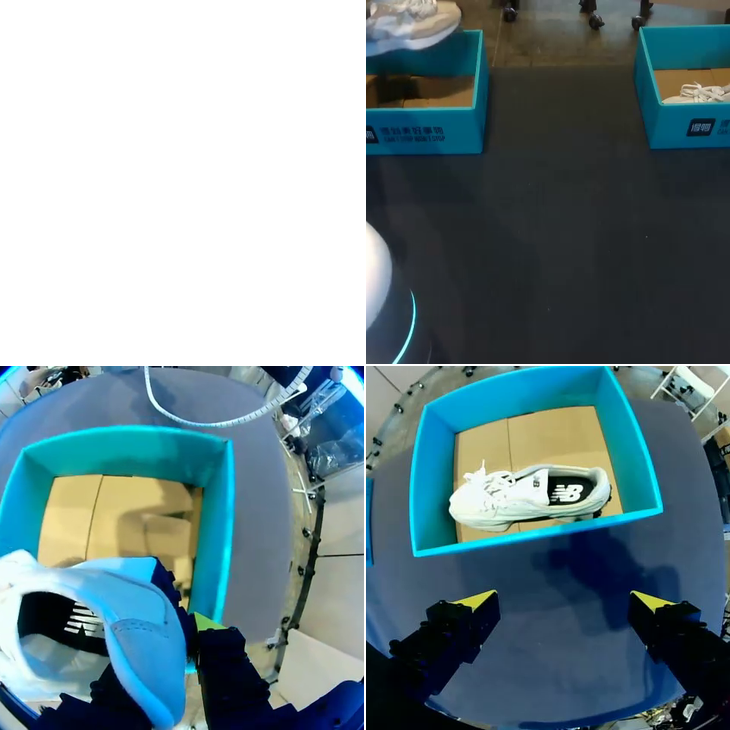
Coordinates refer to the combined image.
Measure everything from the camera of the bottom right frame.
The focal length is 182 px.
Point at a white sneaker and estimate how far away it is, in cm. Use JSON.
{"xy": [531, 497], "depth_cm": 24.4}
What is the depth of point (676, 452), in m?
0.373
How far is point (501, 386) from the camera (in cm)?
25.4
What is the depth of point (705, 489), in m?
0.370
